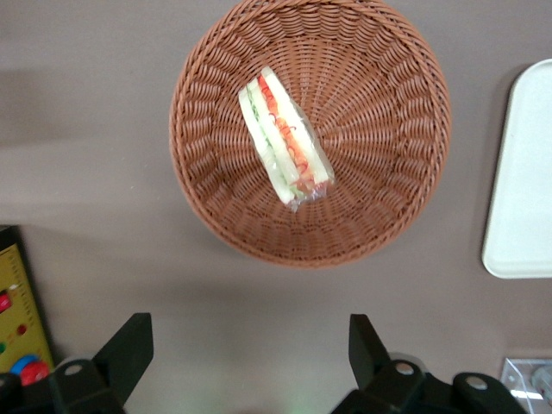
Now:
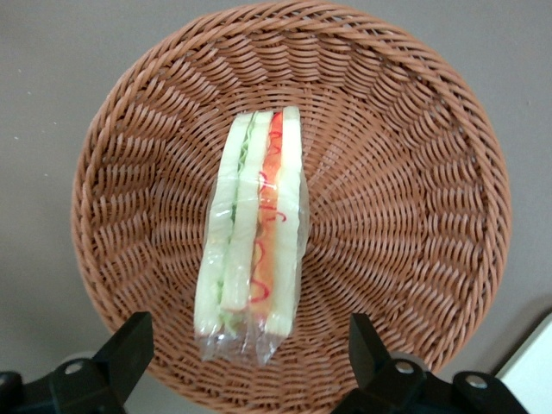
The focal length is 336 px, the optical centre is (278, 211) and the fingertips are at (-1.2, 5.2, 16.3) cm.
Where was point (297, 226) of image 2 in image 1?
[304, 127]
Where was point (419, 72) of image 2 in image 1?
[363, 11]
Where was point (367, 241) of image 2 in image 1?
[363, 134]
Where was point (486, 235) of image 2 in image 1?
[434, 108]
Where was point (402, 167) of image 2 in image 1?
[374, 76]
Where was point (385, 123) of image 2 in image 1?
[354, 50]
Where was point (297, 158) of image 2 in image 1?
[284, 94]
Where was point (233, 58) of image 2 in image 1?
[245, 35]
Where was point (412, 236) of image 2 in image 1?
[392, 124]
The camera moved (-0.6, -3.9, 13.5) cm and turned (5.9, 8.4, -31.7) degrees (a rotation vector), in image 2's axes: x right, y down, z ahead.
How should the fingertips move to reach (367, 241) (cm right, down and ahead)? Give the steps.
Match in image 1: (363, 134)
Lens distortion: small
Corrected for the turn = (363, 134) rotated by (-5.9, -8.4, 31.7) degrees = (331, 210)
Shift in x = 331 - 367 = -36 px
Pixels from centre = 331 - 278 = 53 px
Depth = (focal length * move right - pixels from centre * move ahead) / shift = (336 * (-0.6) - 53 * 13.5) / (-36) = (-201.6 - 715.5) / (-36) = -917.1 / (-36) = 25.5 cm
Right of the camera = (x - centre x) * depth / focal length = (367 - 278) * 25.5 / 336 = 6.8 cm
Down from the camera = (y - centre y) * depth / focal length = (241 - 211) * 25.5 / 336 = 2.3 cm
From the fingertips = (right, down, depth) - fingertips = (6.8, 2.3, 25.5) - (-1.2, 5.2, 16.3) = (8.0, -2.9, 9.2) cm
If I closed now, would that point be between the fingertips? no
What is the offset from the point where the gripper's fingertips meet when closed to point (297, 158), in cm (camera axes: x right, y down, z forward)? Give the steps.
Match in image 1: (284, 94)
Lens distortion: small, but the parallax is too slight for a reliable depth
Estimated depth: about 17.4 cm
Right of the camera = (x - centre x) * depth / focal length = (297 - 278) * 17.4 / 336 = 1.0 cm
Down from the camera = (y - centre y) * depth / focal length = (158 - 211) * 17.4 / 336 = -2.7 cm
From the fingertips = (right, down, depth) - fingertips = (1.0, -2.7, 17.4) - (-1.2, 5.2, 16.3) = (2.2, -7.9, 1.1) cm
If I closed now, would that point be between the fingertips? no
